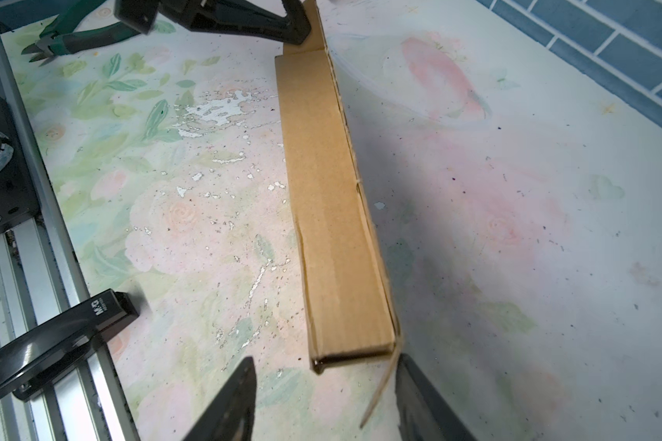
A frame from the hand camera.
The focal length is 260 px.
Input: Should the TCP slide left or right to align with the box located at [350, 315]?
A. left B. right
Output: B. right
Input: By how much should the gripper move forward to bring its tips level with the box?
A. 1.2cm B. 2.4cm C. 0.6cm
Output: B. 2.4cm
